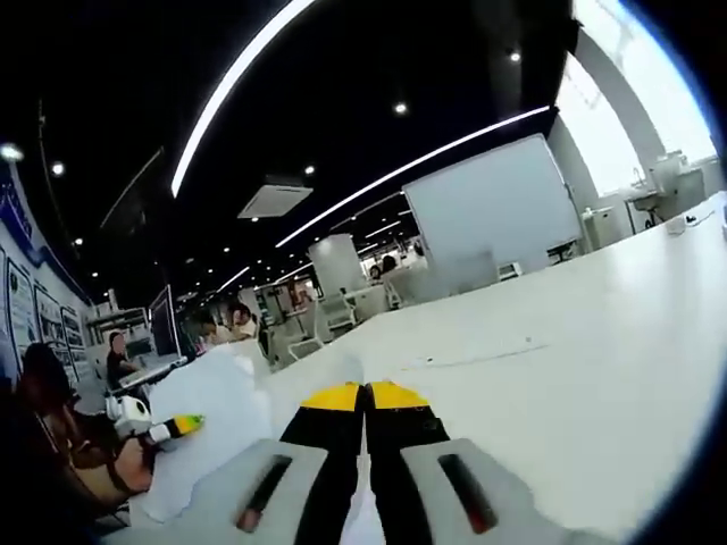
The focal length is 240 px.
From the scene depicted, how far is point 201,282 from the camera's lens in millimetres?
4798

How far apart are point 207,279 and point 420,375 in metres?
5.863

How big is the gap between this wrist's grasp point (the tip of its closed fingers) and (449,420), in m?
0.189

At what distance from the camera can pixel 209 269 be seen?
5055 mm

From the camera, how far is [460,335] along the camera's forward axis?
1.673 feet

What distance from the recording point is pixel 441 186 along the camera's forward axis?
3.840 ft

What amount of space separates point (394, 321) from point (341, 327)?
277.2 centimetres

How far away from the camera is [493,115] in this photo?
2853mm

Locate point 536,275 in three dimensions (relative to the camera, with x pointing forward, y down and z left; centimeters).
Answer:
(72.0, -0.3, -63.9)

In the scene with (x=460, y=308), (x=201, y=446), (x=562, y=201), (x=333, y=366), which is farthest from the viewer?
(x=562, y=201)

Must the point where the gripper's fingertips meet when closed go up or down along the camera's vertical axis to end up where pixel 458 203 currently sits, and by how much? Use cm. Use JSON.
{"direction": "up", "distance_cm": 43.3}

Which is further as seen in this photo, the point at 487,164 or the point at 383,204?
the point at 383,204

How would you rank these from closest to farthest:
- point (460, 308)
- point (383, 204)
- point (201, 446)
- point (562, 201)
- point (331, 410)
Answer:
point (331, 410) < point (201, 446) < point (460, 308) < point (562, 201) < point (383, 204)

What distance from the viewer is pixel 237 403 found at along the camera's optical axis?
28.6 cm

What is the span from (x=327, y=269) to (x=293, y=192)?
2.145 meters

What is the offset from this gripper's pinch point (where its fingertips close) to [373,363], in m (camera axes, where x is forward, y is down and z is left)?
(0.414, 0.153, -0.010)

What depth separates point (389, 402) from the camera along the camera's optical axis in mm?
88

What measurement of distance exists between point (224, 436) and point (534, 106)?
4.867m

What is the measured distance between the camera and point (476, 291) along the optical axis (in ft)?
2.975

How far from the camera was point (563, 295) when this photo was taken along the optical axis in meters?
0.424

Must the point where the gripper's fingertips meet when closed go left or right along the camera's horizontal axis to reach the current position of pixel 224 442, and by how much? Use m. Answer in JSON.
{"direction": "left", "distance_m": 0.203}

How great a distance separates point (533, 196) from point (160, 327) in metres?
1.773

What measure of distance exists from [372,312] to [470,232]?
266.6 cm

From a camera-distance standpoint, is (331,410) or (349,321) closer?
(331,410)

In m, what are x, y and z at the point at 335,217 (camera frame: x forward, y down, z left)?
(4.981, -1.250, 0.606)

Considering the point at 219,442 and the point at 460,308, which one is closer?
the point at 219,442

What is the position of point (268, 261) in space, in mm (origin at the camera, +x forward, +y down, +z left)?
(5050, -320, 2129)
